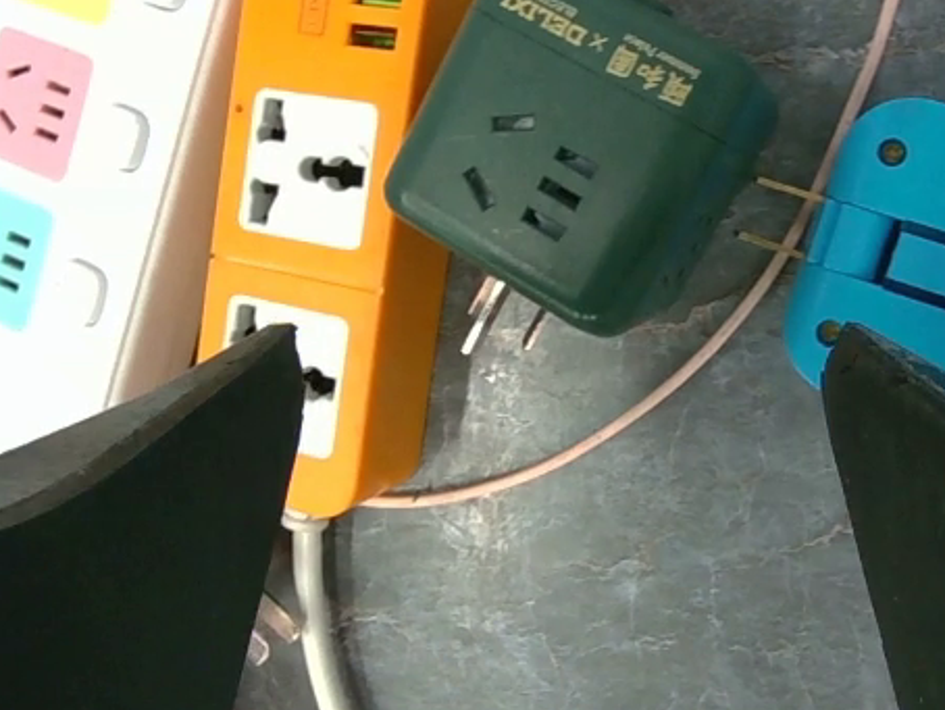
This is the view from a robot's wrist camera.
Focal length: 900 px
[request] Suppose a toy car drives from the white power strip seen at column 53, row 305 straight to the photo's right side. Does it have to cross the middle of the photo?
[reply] yes
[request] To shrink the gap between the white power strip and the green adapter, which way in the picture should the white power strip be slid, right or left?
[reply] right
